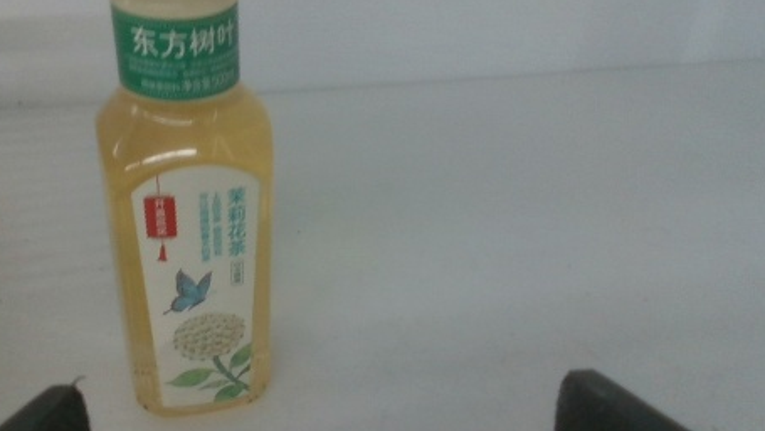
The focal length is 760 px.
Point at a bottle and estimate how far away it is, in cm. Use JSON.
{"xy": [184, 127], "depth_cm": 24.6}
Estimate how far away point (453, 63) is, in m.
0.605
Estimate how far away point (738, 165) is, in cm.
51.1
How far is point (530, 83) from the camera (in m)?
0.602
